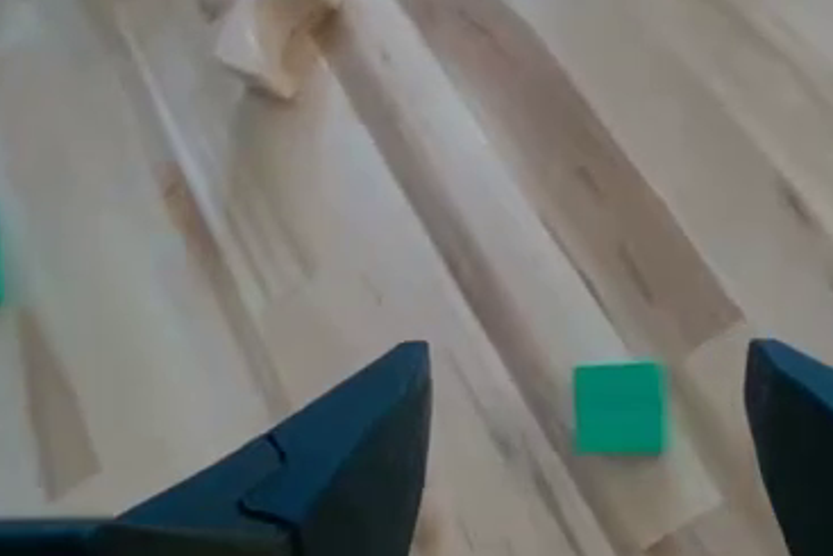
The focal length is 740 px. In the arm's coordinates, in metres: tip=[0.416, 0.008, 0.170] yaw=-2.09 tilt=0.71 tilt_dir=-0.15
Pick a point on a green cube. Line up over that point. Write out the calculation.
Green cube: pixel (616, 409)
Going straight down, the gripper lands at: (696, 427)
Offset right in the picture ≈ -0.024 m
Offset up in the picture ≈ 0.005 m
Picture right, in the arm's axes = (cos(yaw), sin(yaw)) = (cos(-2.09), sin(-2.09)) = (-0.496, -0.868)
Picture up, in the arm's axes = (-sin(yaw), cos(yaw)) = (0.868, -0.496)
Move = offset right × picture right + offset up × picture up = -0.024 × (-0.496, -0.868) + 0.005 × (0.868, -0.496) = (0.016, 0.018) m
New position = tip + move = (0.416, 0.008) + (0.016, 0.018) = (0.432, 0.026) m
Distance to move = √(0.016² + 0.018²) = 0.024 m
Lined up to begin with (within 0.02 m)? 0.024 ≥ 0.02, so no
